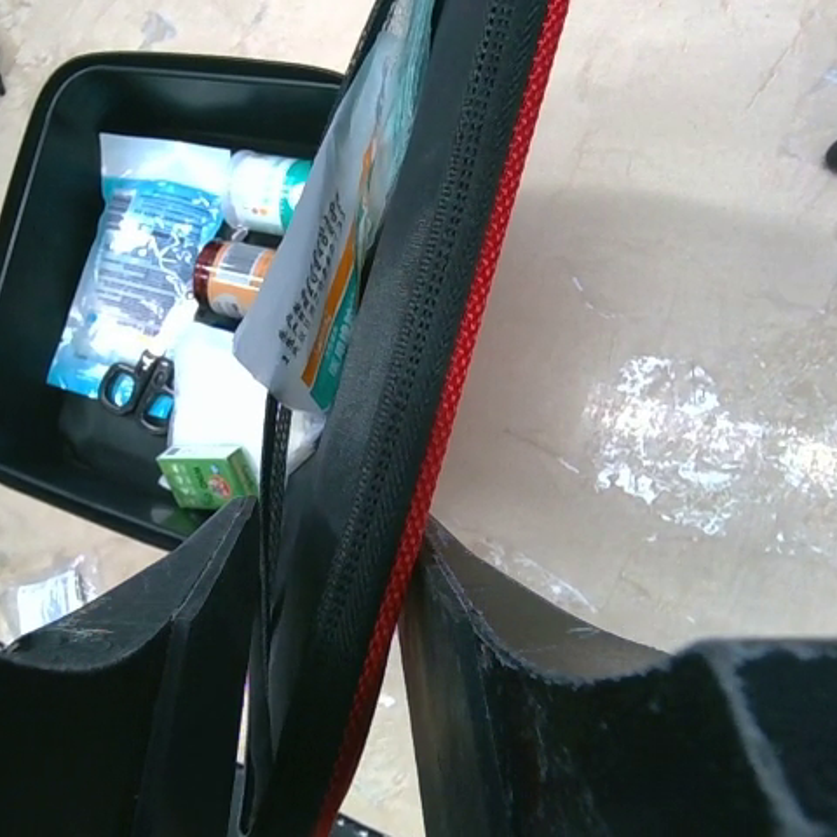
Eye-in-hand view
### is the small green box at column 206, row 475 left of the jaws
yes

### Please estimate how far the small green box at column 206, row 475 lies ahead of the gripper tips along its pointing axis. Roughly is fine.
Approximately 14 centimeters.

